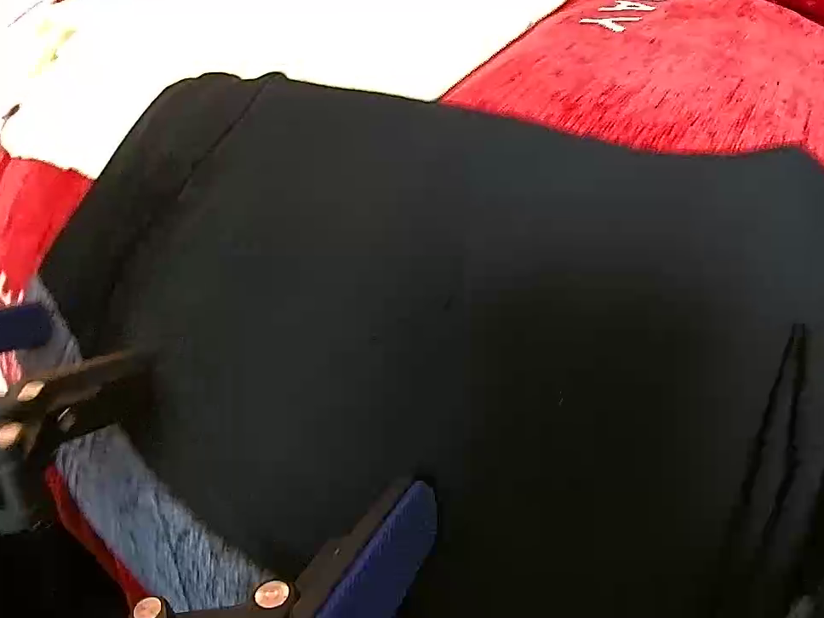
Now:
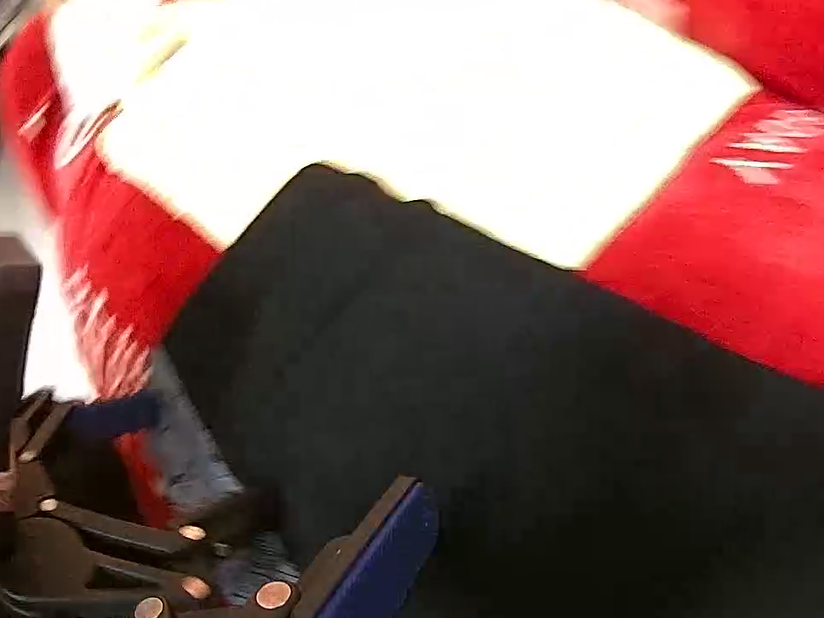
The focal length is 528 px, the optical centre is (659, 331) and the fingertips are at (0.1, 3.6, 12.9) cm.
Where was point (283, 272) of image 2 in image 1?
[144, 166]
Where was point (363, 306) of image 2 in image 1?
[221, 167]
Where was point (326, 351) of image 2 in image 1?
[188, 217]
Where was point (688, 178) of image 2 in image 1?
[540, 35]
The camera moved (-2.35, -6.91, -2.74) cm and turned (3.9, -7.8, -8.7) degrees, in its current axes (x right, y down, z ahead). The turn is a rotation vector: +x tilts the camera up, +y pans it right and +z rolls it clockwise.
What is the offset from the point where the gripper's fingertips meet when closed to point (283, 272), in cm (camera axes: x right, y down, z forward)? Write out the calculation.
In image 1: (144, 166)
Lens distortion: too large to triangulate
Depth by eye ≈ 20.8 cm
Right of the camera ≈ -18.4 cm
Down from the camera ≈ -2.8 cm
Offset = (right, down, depth) - fingertips = (-18.4, -2.8, 20.8) - (0.1, 3.6, 12.9) = (-18.5, -6.4, 7.9) cm
Is that point where the fingertips would close? no
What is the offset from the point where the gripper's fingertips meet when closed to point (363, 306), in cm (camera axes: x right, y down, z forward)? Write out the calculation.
In image 1: (221, 167)
Lens distortion: too large to triangulate
Depth by eye ≈ 20.0 cm
Right of the camera ≈ -12.6 cm
Down from the camera ≈ -1.0 cm
Offset = (right, down, depth) - fingertips = (-12.6, -1.0, 20.0) - (0.1, 3.6, 12.9) = (-12.7, -4.6, 7.1) cm
Is that point where the fingertips would close? no
